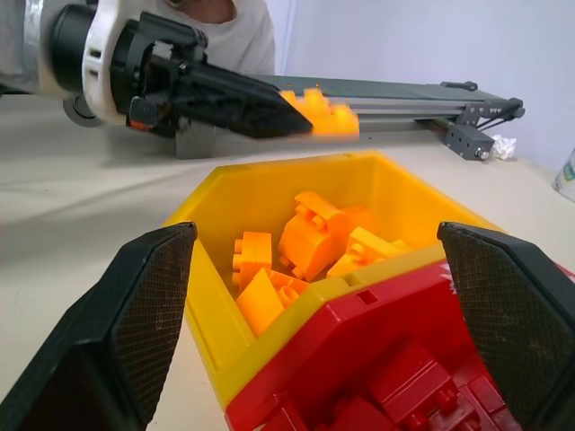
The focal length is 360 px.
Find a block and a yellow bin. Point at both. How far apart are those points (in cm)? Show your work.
Block: at (252, 250), depth ≈ 22.2 cm
Yellow bin: at (240, 197), depth ≈ 22.5 cm
Gap across the image ≈ 3.4 cm
Depth gap = 22.5 - 22.2 = 0.3 cm
Distance = sqrt(gap across the image^2 + depth gap^2) = sqrt(3.4^2 + 0.3^2) = 3.4 cm
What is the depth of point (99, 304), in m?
0.061
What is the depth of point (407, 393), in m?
0.154
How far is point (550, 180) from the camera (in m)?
0.512
